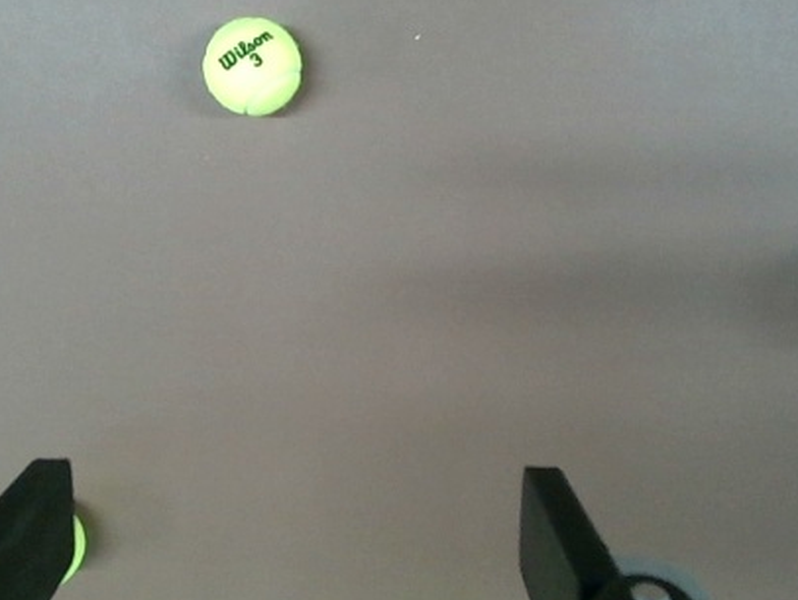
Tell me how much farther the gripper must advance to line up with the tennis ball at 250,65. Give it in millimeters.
~364 millimeters.

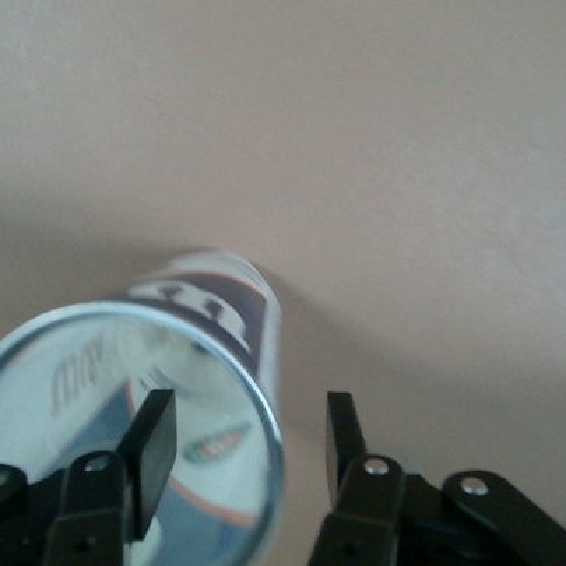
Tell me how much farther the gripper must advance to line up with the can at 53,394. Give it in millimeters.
~11 millimeters.

